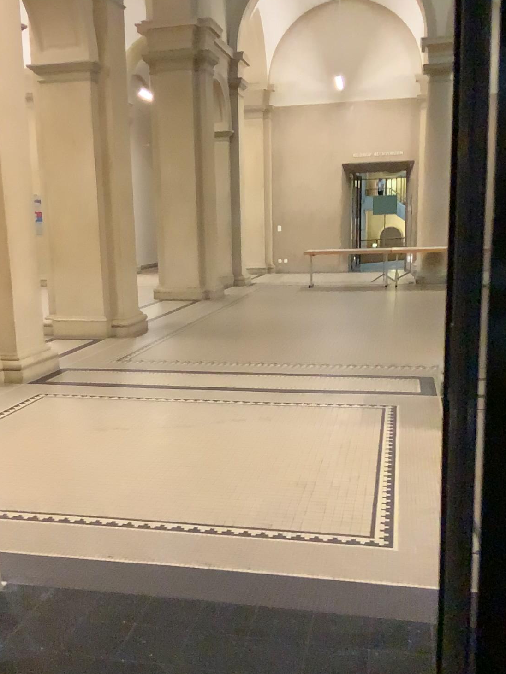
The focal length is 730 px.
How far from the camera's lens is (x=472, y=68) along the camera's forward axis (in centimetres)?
162

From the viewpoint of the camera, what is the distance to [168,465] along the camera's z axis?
13.6ft

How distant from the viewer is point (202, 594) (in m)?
2.74

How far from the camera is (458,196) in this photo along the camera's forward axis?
5.47 ft

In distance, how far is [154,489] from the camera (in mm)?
3785

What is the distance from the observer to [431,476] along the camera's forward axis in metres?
3.93

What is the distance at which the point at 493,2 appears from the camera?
60.5 inches

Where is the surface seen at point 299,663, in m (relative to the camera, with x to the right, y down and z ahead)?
(0.15, 1.02, 2.28)

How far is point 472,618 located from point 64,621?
63.6 inches

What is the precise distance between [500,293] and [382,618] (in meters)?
1.59

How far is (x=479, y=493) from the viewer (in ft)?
4.77

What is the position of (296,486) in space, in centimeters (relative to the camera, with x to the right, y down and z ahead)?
(22, 78, 381)

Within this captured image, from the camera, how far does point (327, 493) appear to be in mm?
3706

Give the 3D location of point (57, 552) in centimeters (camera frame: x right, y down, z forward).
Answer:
(-84, 93, 310)
